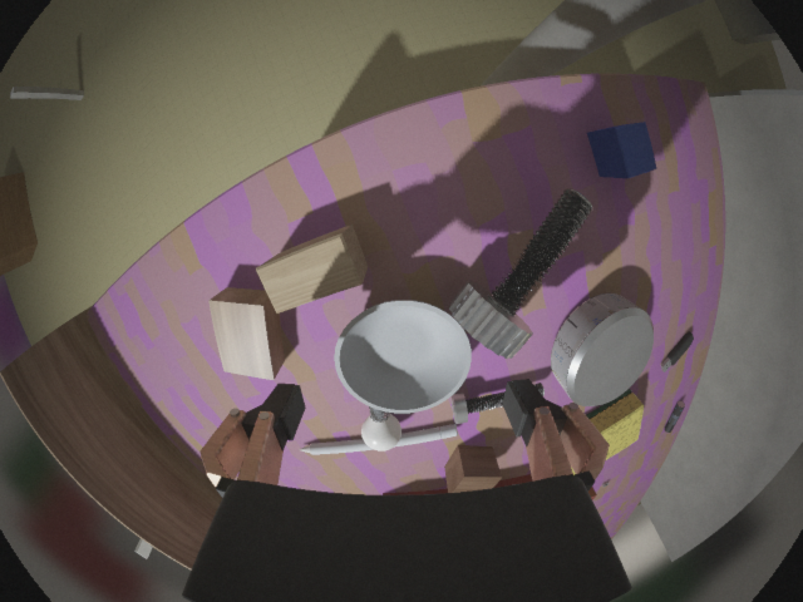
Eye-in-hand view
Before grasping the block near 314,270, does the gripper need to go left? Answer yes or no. Yes
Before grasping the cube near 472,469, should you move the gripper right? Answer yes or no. Yes
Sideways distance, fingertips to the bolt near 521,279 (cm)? right by 6.2
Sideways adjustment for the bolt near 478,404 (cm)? right by 5.4
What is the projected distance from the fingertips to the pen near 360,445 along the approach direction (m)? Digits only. 0.054
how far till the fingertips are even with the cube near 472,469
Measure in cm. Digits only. 3.7
